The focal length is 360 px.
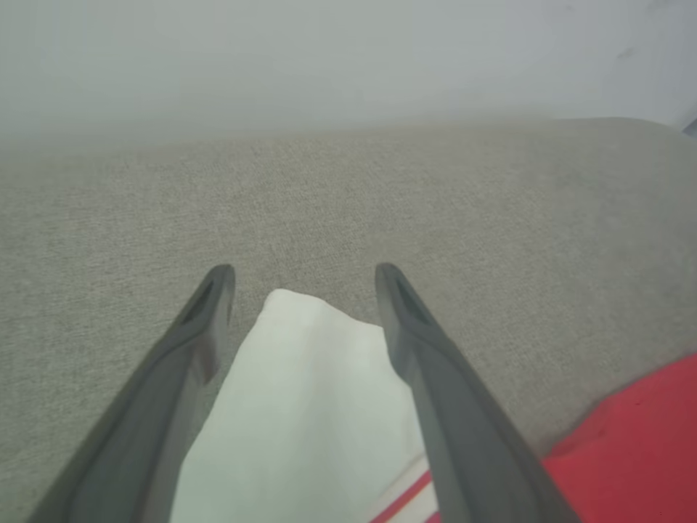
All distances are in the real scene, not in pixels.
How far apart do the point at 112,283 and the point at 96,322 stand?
0.023m

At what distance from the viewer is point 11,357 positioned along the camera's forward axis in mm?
148

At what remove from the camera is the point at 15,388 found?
14.1 cm

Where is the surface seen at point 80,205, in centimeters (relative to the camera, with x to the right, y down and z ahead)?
(-16.9, -3.6, 20.8)

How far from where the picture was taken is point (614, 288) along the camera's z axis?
273 millimetres

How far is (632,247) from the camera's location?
31.0 centimetres

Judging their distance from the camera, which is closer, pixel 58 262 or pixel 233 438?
pixel 233 438

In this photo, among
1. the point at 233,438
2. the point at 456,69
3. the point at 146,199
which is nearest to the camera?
the point at 233,438

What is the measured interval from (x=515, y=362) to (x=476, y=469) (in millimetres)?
173

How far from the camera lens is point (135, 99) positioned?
34.2 cm

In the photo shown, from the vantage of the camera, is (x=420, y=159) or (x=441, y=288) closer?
(x=441, y=288)

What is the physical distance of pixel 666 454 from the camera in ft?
0.664

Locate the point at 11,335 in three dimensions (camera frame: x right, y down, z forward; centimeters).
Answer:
(-16.0, 3.6, 15.2)

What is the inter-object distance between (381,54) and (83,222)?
35.0 centimetres

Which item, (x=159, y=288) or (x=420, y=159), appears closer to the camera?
(x=159, y=288)

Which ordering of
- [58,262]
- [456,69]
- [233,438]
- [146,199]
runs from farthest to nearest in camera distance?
1. [456,69]
2. [146,199]
3. [58,262]
4. [233,438]

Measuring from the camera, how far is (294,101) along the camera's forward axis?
1.341 feet

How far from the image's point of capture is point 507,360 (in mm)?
212

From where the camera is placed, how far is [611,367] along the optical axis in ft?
0.755

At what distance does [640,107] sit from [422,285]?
2.289 ft

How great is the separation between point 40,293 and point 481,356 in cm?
23.9

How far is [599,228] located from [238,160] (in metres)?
0.305

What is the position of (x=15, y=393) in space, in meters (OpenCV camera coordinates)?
(-0.145, 0.058, 0.140)
